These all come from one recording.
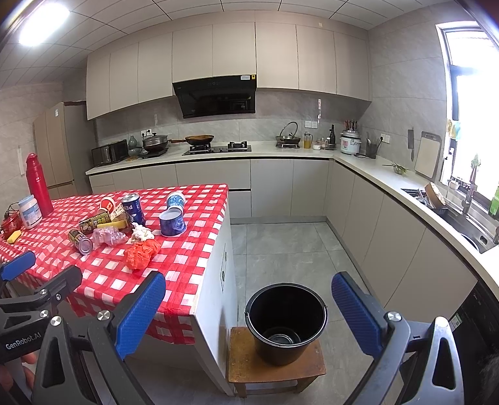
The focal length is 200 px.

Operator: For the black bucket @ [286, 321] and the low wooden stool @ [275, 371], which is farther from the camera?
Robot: The black bucket is the more distant one.
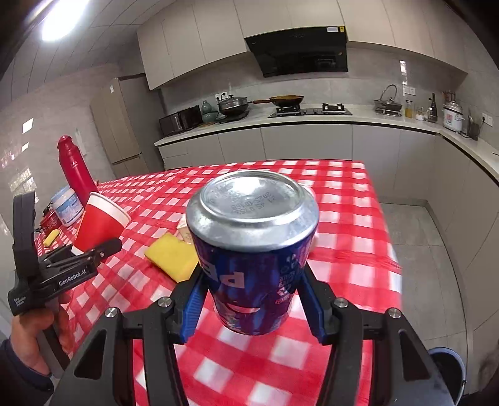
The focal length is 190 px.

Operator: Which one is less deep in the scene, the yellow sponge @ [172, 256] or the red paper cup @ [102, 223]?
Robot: That's the red paper cup.
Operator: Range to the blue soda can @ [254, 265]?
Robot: 0.07 metres or so.
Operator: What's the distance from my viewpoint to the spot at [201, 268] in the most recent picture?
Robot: 0.10 metres from the camera.
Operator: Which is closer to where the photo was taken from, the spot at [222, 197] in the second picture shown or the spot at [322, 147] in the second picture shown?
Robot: I'd say the spot at [222, 197] in the second picture shown.
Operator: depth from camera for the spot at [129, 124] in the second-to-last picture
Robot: I'd say 2.27 metres.
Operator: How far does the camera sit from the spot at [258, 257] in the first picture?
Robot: Maybe 1.78 metres.
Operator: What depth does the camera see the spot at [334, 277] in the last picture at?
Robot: Somewhere near 0.22 metres.
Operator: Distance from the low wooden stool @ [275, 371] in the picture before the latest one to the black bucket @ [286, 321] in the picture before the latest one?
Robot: Just about 0.21 metres.
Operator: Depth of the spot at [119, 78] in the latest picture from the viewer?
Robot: About 1.41 metres.
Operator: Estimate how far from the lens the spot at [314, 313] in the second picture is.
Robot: I'd estimate 0.07 metres.
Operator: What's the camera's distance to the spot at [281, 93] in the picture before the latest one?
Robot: That's 2.20 metres.
